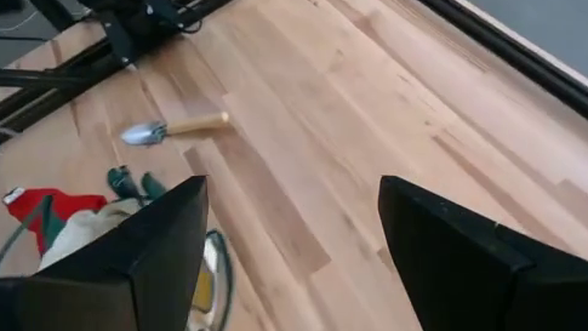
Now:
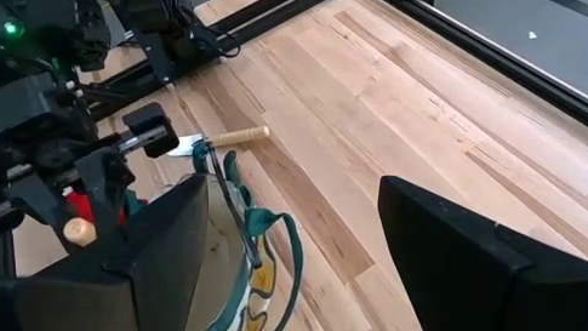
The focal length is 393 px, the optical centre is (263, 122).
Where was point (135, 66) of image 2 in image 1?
[94, 45]
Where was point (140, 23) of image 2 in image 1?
[88, 1]
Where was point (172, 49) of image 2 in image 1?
[129, 26]
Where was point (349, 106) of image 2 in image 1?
[315, 85]
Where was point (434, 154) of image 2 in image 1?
[400, 139]
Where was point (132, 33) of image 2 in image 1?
[90, 8]
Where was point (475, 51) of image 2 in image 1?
[453, 18]
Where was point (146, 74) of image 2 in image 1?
[105, 55]
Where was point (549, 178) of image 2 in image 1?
[520, 166]
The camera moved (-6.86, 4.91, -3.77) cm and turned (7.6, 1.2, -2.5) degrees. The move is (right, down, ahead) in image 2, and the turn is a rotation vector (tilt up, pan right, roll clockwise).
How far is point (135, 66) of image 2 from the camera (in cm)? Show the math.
Match in image 1: (94, 45)
Lens distortion: small
Corrected for the turn = (94, 45) rotated by (-7.6, -1.2, 2.5) degrees = (90, 90)
Disparity in x = 90 - 135 = -45 px
Pixels from centre = 90 - 263 = -173 px
Depth = (focal length * move right - pixels from centre * move ahead) / disparity = (393 * (-6.86) - (-173) * (-3.77)) / (-45) = (-2695.98 - 652.21) / (-45) = -3348.19 / (-45) = 74.4 cm
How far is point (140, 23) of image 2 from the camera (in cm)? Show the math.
Match in image 1: (88, 1)
Lens distortion: small
Corrected for the turn = (88, 1) rotated by (-7.6, -1.2, 2.5) degrees = (88, 48)
Disparity in x = 88 - 140 = -52 px
Pixels from centre = 88 - 263 = -175 px
Depth = (focal length * move right - pixels from centre * move ahead) / disparity = (393 * (-6.86) - (-175) * (-3.77)) / (-52) = (-2695.98 - 659.75) / (-52) = -3355.73 / (-52) = 64.5 cm
